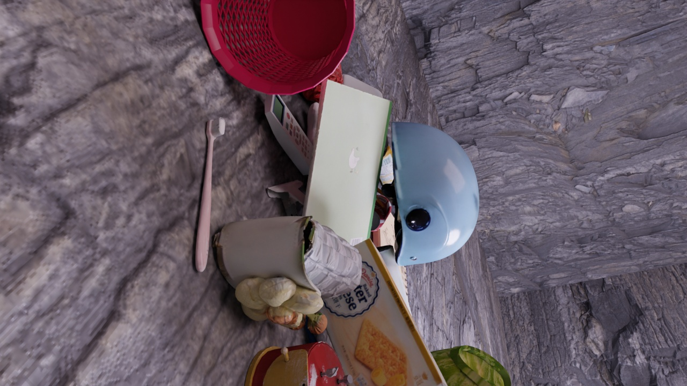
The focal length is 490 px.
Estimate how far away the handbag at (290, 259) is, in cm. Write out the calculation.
Edge pixels: (217, 264), (362, 264)
Actual span ≈ 16.1 cm
Span in the image = 362 − 217 = 145 px
Distance from the camera = focal length × actual span ÷ span in the image = 490 × 16.1 ÷ 145 = 54.4 cm
